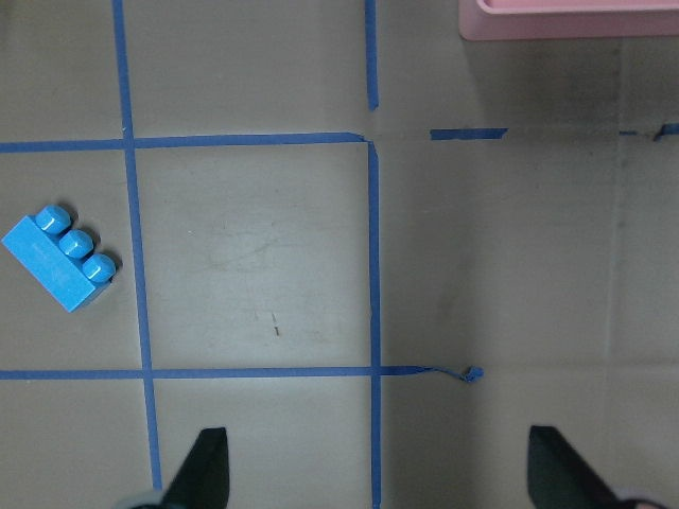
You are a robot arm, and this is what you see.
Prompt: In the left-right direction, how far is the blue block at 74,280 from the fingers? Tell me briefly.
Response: Roughly 27.3 cm to the left.

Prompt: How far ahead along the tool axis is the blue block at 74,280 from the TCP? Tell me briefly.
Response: The blue block at 74,280 is 31.5 cm ahead.

